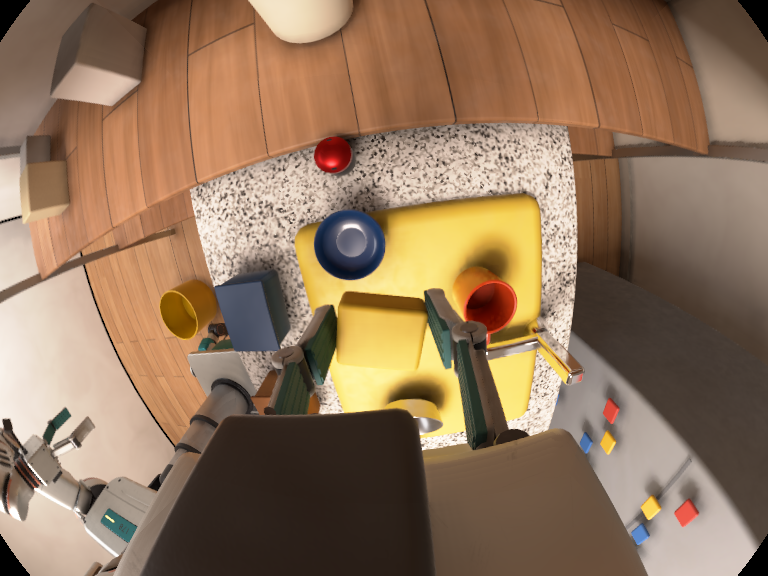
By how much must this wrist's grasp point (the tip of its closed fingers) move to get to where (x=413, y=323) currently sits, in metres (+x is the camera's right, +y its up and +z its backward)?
(0.020, 0.002, 0.009)

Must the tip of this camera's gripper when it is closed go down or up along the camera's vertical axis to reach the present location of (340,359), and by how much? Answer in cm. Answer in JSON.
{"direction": "down", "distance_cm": 2.3}

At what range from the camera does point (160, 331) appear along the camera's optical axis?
148.6 centimetres

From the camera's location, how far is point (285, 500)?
22 millimetres

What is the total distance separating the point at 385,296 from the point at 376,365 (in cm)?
4.5

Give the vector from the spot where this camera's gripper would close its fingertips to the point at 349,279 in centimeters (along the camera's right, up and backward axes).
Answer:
(-4.7, 3.5, -21.5)

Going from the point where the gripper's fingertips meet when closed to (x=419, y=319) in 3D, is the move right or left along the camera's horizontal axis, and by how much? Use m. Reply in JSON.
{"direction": "right", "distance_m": 0.023}

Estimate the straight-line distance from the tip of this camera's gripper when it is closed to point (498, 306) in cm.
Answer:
28.8

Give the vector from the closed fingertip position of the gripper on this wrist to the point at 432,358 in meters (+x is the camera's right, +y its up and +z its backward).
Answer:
(0.088, -0.102, -0.300)

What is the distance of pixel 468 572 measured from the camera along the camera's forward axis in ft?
0.07

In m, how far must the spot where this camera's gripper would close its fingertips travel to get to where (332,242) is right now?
0.25

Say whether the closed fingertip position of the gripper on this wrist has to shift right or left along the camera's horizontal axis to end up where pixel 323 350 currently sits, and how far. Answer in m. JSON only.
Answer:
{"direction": "left", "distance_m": 0.032}

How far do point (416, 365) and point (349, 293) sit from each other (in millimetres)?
64

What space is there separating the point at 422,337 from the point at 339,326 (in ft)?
0.17

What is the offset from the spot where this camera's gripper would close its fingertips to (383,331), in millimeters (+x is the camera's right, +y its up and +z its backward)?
(2, -3, 7)

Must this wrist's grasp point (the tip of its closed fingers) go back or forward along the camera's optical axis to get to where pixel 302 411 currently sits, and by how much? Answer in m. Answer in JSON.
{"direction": "back", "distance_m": 0.058}

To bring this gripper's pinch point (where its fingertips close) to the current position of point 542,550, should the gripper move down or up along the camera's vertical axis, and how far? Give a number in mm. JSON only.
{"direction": "down", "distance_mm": 15}

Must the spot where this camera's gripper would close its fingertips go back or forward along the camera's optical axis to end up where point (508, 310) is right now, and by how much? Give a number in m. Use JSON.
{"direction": "forward", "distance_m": 0.196}

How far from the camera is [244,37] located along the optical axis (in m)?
0.28

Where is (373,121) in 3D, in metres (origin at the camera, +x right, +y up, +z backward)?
(-0.015, 0.234, -0.337)
